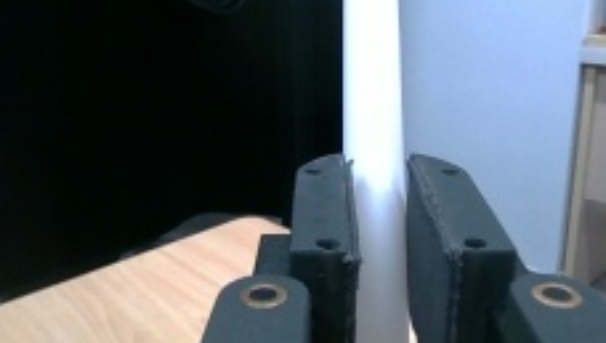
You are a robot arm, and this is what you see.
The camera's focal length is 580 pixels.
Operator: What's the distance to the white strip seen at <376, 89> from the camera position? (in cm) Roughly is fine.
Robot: 9 centimeters from the camera.
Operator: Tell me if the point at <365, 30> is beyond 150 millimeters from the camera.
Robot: no
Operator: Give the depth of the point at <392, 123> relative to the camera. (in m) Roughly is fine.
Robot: 0.09 meters from the camera.
